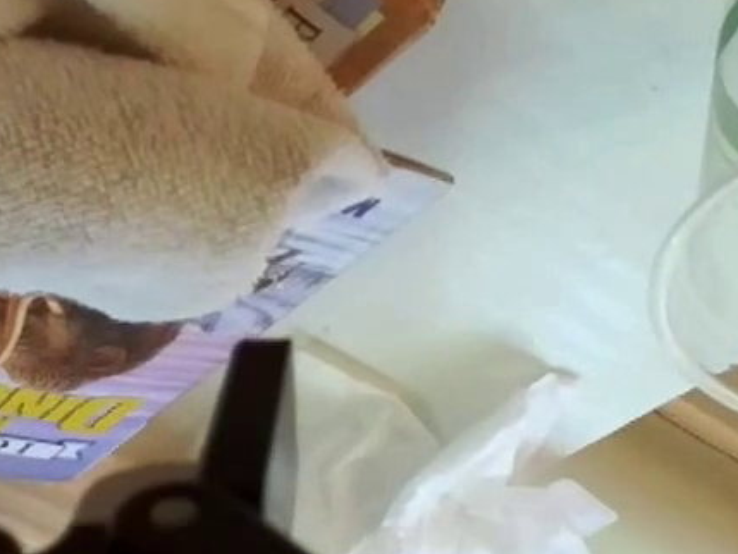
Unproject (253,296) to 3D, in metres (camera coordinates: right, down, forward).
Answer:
(-0.034, 0.006, 0.374)

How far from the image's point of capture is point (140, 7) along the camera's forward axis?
239mm

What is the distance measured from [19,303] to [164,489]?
0.874 ft

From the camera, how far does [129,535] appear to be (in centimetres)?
11.3

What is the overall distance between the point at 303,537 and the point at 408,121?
7.85 inches

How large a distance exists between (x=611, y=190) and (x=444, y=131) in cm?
5.6

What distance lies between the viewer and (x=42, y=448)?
1.480 ft

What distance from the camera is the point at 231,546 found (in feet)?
0.362

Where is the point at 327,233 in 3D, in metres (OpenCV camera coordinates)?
(-0.011, -0.012, 0.348)

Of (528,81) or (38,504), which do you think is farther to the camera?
(38,504)

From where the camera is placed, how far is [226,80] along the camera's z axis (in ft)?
0.859

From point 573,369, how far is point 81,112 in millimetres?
265

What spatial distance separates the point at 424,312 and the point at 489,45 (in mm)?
126

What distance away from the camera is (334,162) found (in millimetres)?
254

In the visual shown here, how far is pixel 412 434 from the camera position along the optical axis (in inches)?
19.50

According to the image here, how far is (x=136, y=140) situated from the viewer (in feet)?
0.782

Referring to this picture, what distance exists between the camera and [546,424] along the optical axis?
48.2 centimetres

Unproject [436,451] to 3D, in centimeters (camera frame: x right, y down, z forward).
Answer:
(2.7, 6.8, 49.7)

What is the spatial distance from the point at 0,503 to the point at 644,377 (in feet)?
0.804

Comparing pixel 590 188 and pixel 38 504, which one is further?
pixel 38 504
